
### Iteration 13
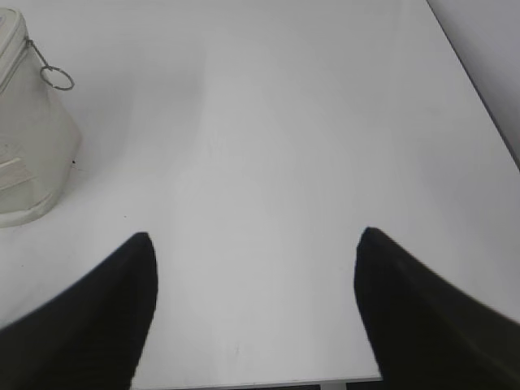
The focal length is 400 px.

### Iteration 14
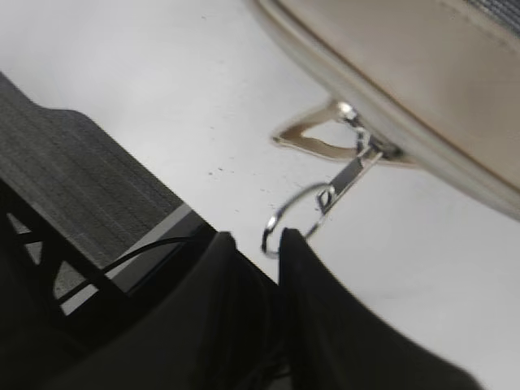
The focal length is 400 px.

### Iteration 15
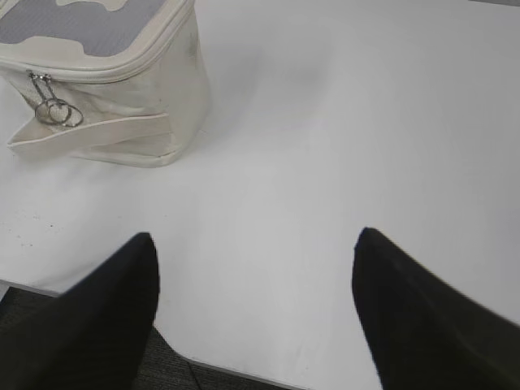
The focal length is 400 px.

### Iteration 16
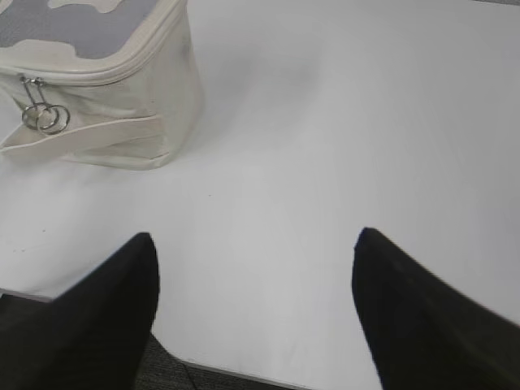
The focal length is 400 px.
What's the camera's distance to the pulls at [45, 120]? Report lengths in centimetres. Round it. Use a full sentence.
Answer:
From where the picture was taken, the pulls at [45, 120] are about 36 cm away.
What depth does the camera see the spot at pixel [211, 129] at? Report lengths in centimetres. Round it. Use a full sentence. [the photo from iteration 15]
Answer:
The distance between the camera and the spot at pixel [211, 129] comes out to 44 cm.
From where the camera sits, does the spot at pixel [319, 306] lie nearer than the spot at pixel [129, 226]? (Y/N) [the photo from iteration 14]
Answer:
Y.
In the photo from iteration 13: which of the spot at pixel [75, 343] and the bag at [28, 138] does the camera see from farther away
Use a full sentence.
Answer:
In terms of distance to the camera, between the spot at pixel [75, 343] and the bag at [28, 138] the larger belongs to the bag at [28, 138].
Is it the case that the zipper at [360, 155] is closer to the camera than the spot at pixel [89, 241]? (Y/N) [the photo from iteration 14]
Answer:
Y.
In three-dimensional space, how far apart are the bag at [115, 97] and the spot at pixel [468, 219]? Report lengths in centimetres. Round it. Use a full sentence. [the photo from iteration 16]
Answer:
The segment joining the bag at [115, 97] and the spot at pixel [468, 219] has a length of 33 cm.
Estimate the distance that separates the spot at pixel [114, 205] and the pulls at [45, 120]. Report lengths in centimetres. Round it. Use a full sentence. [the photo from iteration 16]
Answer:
The vector from the spot at pixel [114, 205] to the pulls at [45, 120] has a length of 10 cm.
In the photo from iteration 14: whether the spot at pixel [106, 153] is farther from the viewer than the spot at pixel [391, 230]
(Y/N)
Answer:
Y.
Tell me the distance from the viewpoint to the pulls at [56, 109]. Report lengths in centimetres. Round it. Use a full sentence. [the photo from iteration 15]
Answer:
Seen from the camera, the pulls at [56, 109] lie at a depth of 35 cm.
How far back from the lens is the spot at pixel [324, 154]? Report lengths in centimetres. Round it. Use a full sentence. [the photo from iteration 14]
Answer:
Looking through the camera, the spot at pixel [324, 154] is about 25 cm away.
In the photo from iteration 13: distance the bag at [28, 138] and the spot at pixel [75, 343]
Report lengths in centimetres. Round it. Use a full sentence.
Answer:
Measured point to point, the bag at [28, 138] and the spot at pixel [75, 343] are 30 cm apart.
